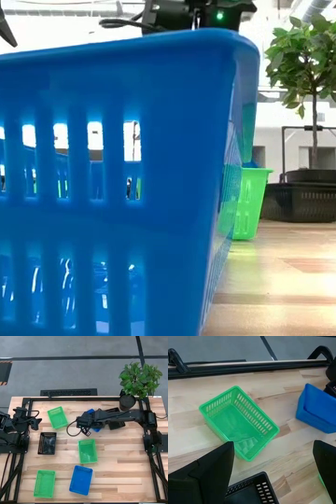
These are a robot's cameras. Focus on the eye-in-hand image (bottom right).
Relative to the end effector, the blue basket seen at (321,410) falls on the right.
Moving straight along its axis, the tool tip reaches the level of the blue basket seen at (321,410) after 31.2 cm.
